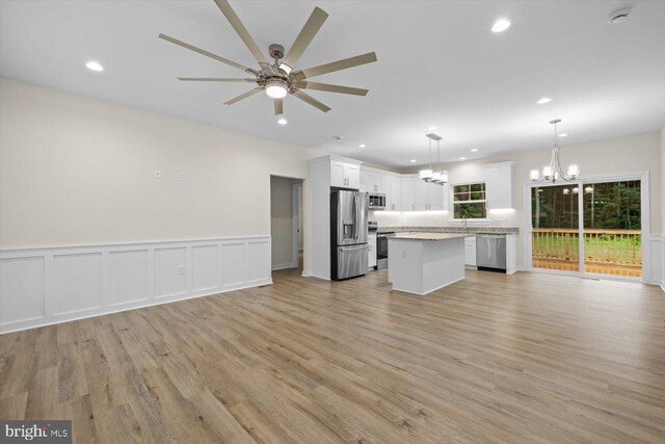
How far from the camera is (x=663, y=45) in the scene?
259 centimetres

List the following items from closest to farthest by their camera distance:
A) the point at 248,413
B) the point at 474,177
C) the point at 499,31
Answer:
the point at 248,413 < the point at 499,31 < the point at 474,177

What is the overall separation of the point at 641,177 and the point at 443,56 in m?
5.66

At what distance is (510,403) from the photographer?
1.88 meters

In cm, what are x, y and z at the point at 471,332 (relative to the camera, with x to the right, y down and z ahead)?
(154, 123, 308)

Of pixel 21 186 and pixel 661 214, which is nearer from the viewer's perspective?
pixel 21 186

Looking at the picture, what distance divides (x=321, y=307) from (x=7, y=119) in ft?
14.6

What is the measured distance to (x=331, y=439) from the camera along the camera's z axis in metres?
1.59

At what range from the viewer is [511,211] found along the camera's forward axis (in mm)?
6977

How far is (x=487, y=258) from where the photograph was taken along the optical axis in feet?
22.4

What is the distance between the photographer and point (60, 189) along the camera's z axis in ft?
11.6

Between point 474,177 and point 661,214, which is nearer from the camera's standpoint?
point 661,214

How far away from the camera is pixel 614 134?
214 inches

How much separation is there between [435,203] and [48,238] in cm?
797

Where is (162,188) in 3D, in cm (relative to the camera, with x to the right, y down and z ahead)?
(-266, -52, 434)

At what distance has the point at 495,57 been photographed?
9.24ft

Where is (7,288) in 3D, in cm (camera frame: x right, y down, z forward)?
(-374, 77, 319)

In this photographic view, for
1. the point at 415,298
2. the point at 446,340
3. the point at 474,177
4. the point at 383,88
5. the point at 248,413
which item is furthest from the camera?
the point at 474,177

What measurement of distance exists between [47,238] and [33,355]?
4.99 ft

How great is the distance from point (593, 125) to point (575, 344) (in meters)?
4.18

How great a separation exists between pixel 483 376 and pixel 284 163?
5.02 metres

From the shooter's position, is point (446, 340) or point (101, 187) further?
point (101, 187)

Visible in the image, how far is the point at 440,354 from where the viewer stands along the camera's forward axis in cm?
259
